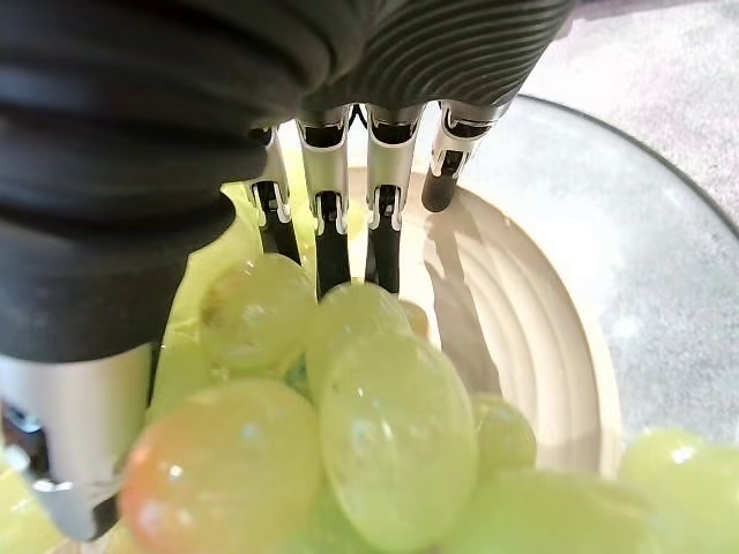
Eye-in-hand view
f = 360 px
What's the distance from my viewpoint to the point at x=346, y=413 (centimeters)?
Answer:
6.4 cm
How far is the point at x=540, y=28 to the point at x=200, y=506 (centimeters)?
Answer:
11.4 cm
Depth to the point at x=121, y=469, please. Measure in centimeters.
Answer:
9.2 cm
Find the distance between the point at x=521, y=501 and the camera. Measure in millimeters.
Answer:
61 mm
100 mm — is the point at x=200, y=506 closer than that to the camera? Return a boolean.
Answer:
true
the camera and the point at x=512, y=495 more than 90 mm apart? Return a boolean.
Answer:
false
